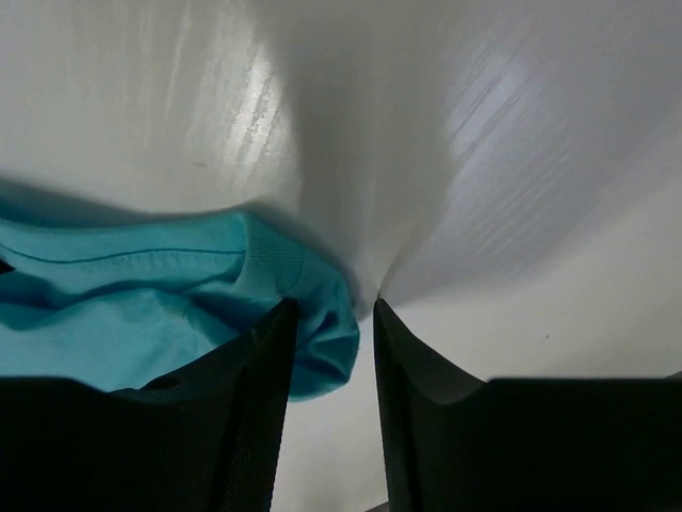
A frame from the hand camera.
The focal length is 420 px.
Which of these two is further from the camera: the spot at pixel <297, 216>, the spot at pixel <406, 417>?
Answer: spot at pixel <297, 216>
Which of these two is further from the camera: the spot at pixel <301, 43>, the spot at pixel <424, 277>?
Answer: spot at pixel <424, 277>
Which of these two is further from the camera: the spot at pixel <500, 352>, the spot at pixel <248, 192>?
Answer: spot at pixel <500, 352>
If I'm looking through this camera, how far away is the spot at pixel <249, 211>, in centimetres? Number only.
Answer: 12.3
